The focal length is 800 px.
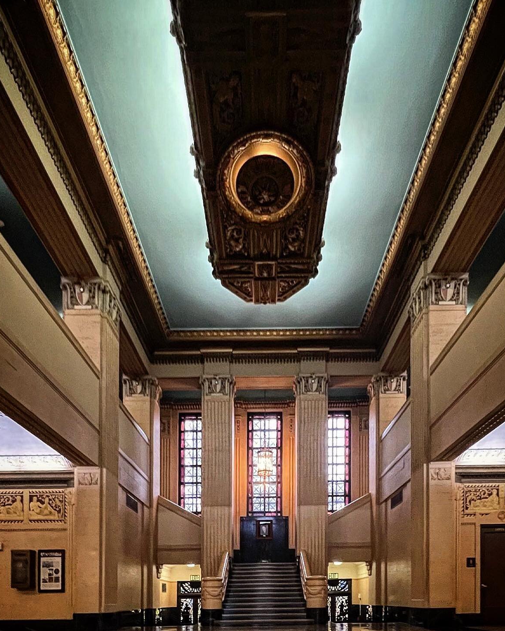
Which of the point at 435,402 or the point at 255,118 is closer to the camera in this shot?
the point at 255,118

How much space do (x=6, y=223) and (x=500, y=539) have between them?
999 cm

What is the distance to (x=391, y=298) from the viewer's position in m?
15.7

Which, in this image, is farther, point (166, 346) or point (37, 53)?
point (166, 346)

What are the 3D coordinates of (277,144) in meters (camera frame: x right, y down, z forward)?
(0.29, -1.97, 9.24)

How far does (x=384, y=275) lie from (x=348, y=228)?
1943mm

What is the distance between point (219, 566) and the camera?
1758 centimetres

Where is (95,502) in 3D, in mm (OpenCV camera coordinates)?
(-2499, 2975, 12656)

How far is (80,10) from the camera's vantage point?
7997 millimetres

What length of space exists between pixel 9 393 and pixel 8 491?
6.06 metres

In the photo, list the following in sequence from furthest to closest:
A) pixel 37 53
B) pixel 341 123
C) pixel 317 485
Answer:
pixel 317 485
pixel 341 123
pixel 37 53

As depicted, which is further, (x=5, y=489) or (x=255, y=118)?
(x=5, y=489)

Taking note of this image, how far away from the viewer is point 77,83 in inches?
353

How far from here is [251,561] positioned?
71.0 ft

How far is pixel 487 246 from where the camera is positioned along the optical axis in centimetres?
1266

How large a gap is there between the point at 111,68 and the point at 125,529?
9.89m

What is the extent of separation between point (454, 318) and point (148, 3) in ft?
23.2

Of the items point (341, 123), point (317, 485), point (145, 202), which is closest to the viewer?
point (341, 123)

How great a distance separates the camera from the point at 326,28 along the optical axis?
25.0 ft

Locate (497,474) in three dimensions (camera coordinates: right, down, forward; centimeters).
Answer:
(429, 278, 1385)

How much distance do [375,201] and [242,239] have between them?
2.28 m

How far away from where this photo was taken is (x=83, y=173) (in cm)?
1078

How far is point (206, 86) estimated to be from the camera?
8.51 m
